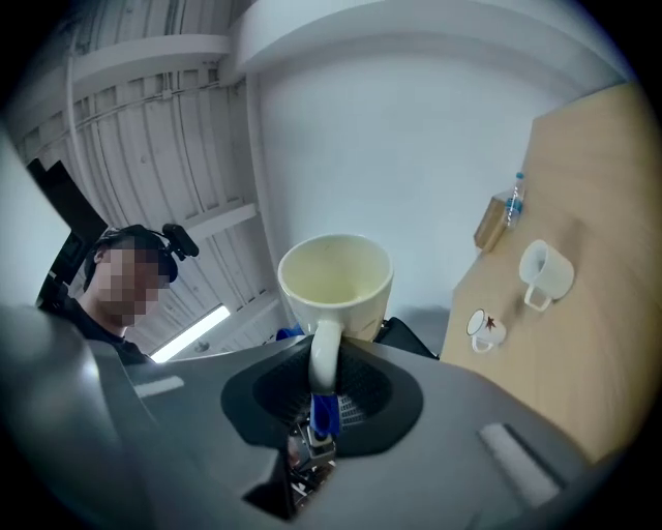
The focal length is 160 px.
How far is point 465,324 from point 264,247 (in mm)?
2020

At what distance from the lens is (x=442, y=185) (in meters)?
0.615

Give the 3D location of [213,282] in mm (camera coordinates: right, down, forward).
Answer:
(-1487, 267, 1704)

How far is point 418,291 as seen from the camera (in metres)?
0.998

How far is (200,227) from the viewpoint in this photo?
1.148 m

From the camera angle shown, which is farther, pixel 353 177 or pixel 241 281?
pixel 241 281

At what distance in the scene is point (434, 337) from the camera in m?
1.072

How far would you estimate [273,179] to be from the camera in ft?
4.194

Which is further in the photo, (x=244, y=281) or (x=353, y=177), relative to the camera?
(x=244, y=281)

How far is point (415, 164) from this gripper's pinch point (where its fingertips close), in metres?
0.857

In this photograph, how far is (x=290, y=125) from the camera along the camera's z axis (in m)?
0.896

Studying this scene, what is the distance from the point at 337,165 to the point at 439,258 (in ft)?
2.726

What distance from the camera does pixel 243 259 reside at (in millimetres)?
1958

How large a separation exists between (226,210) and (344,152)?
1.295m

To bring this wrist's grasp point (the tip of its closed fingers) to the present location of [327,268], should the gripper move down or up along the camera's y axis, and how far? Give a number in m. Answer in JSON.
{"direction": "up", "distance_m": 0.046}

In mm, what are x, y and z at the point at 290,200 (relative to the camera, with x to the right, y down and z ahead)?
(-358, -533, 1297)

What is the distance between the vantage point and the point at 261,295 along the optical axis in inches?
98.33

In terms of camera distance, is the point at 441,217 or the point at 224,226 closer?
the point at 441,217

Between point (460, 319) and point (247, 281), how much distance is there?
95.45 inches

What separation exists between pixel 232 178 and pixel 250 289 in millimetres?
1598

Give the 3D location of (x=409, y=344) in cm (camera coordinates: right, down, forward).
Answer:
(54.0, 57.5, 94.3)

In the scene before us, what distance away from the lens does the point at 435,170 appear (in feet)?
1.953

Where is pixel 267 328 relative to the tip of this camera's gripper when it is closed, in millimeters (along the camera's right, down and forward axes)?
(-1270, 1306, 2766)

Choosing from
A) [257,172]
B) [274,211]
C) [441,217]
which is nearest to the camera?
[441,217]

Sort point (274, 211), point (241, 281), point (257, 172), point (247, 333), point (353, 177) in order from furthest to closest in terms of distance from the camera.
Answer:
1. point (247, 333)
2. point (241, 281)
3. point (274, 211)
4. point (257, 172)
5. point (353, 177)

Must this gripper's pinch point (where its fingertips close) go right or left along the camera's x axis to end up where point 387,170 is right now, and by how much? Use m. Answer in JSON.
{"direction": "right", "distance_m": 0.307}

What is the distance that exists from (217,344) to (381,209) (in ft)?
8.038
